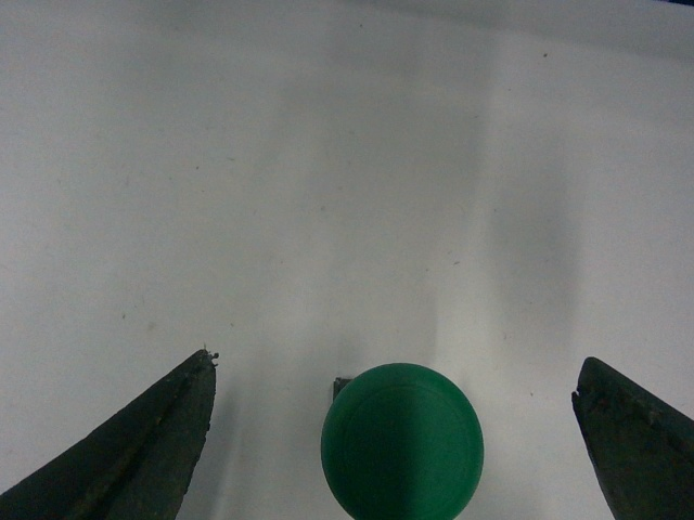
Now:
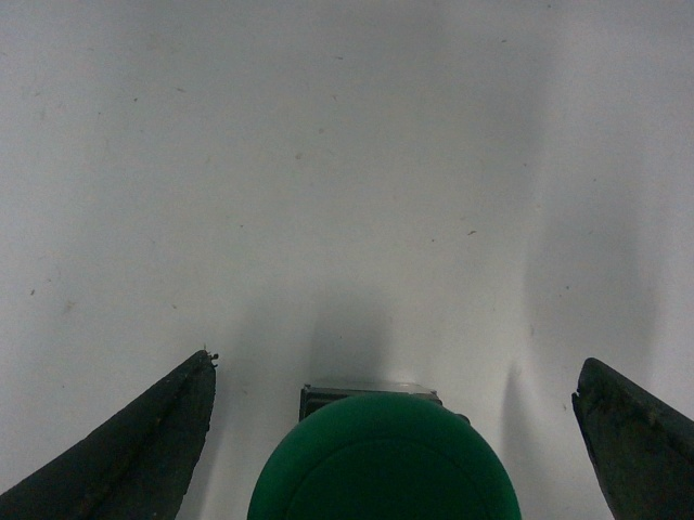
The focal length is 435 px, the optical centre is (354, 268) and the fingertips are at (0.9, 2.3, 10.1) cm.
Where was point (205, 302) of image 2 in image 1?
[255, 321]
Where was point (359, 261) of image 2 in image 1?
[371, 287]
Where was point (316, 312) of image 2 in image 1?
[340, 327]
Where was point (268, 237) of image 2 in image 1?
[302, 270]
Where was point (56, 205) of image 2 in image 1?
[140, 249]
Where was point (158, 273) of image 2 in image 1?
[219, 299]
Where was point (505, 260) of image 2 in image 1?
[483, 283]
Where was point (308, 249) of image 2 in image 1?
[332, 279]
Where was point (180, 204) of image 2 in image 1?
[234, 245]
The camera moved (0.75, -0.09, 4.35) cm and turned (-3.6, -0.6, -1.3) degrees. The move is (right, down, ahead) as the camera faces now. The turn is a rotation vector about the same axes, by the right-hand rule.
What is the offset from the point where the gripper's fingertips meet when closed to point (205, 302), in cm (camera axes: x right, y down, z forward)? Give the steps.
Same point in image 1: (255, 321)
Lens distortion: small
Without the rotation = (255, 321) rotated by (3.6, 0.6, 1.3) degrees = (259, 291)
Parallax in x = 259 - 205 = 54 px
Pixels from centre = 259 - 354 = -95 px
Depth = (focal length * move right - pixels from centre * move ahead) / parallax = (435 * 0.75 - (-95) * 4.35) / 54 = (326.25 - (-413.25)) / 54 = 739.5 / 54 = 13.7 cm
Right of the camera = (x - centre x) * depth / focal length = (205 - 354) * 13.7 / 435 = -4.7 cm
Down from the camera = (y - centre y) * depth / focal length = (302 - 268) * 13.7 / 435 = 1.1 cm
Offset = (right, down, depth) - fingertips = (-4.7, 1.1, 13.7) - (0.9, 2.3, 10.1) = (-5.6, -1.2, 3.6) cm
Would the fingertips close on that exact spot? no
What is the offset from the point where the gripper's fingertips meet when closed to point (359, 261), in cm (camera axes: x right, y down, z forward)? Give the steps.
Same point in image 1: (371, 287)
Lens distortion: small
Without the rotation = (371, 287) rotated by (3.6, 0.6, 1.3) degrees = (375, 260)
Parallax in x = 375 - 359 = 16 px
Pixels from centre = 375 - 354 = 21 px
Depth = (focal length * move right - pixels from centre * move ahead) / parallax = (435 * 0.75 - 21 * 4.35) / 16 = (326.25 - 91.35) / 16 = 234.9 / 16 = 14.7 cm
Right of the camera = (x - centre x) * depth / focal length = (359 - 354) * 14.7 / 435 = 0.2 cm
Down from the camera = (y - centre y) * depth / focal length = (261 - 268) * 14.7 / 435 = -0.2 cm
Offset = (right, down, depth) - fingertips = (0.2, -0.2, 14.7) - (0.9, 2.3, 10.1) = (-0.7, -2.5, 4.6) cm
Would the fingertips close on that exact spot? no
